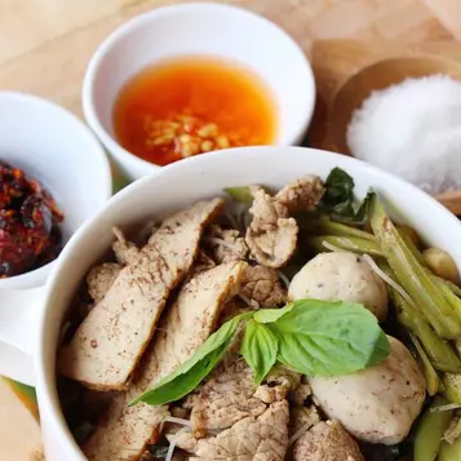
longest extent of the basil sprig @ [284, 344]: 73 millimeters
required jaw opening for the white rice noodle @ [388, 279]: 2 millimeters
